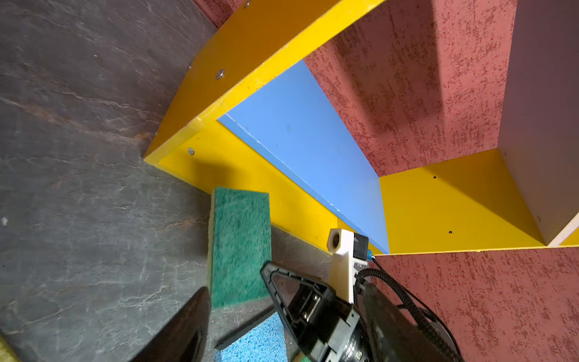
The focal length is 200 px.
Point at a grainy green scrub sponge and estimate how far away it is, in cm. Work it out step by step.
Position in the image: (240, 224)
Edge pixels: (208, 247), (271, 248)
Size in the image = √((271 - 208)² + (248 - 247)²) = 63 px
Physical size ≈ 7.2 cm
Distance from the camera = focal length × physical size / size in the image = 200 × 7.2 / 63 = 22.9 cm
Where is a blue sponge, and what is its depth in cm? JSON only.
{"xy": [260, 344], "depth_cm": 29.8}
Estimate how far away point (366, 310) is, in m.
0.09
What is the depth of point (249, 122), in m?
0.19
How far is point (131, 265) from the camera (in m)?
0.21
